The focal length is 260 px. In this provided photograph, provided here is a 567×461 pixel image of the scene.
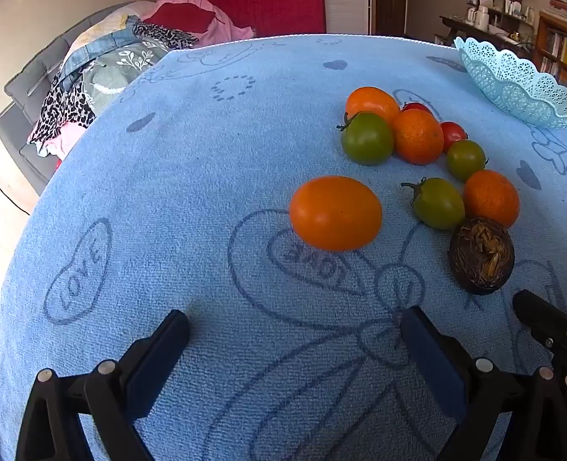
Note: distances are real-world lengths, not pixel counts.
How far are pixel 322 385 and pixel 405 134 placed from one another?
15.0 cm

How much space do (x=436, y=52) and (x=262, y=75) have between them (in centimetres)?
36.2

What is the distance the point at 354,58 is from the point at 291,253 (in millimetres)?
315

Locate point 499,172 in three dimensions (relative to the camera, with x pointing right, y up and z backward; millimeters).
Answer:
(175, 50, -154)

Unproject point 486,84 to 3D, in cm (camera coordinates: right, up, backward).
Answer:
(22.8, 17.0, -19.2)

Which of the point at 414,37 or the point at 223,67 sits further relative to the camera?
the point at 414,37

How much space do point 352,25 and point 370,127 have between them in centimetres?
345.5

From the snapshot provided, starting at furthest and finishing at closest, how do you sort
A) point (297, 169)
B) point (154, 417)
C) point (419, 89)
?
point (419, 89) > point (297, 169) > point (154, 417)

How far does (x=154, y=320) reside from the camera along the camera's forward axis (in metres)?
0.113

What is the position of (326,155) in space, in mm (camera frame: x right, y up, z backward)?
(29, 52, -172)

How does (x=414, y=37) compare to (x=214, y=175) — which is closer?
(x=214, y=175)

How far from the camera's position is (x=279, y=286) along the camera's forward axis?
0.121m

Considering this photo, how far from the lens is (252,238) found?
136mm

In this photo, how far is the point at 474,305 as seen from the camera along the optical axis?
0.340 feet

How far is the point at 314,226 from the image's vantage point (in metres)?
0.113

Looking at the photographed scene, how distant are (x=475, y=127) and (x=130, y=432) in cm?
31.0

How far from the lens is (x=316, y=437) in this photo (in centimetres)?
7.9

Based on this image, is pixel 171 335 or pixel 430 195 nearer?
pixel 171 335

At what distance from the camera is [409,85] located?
9.42 inches

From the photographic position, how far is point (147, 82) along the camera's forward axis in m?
0.317

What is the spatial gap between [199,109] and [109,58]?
3.009 ft

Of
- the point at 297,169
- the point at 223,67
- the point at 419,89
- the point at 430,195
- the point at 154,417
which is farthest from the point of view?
the point at 223,67

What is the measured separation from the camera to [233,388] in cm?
9.3
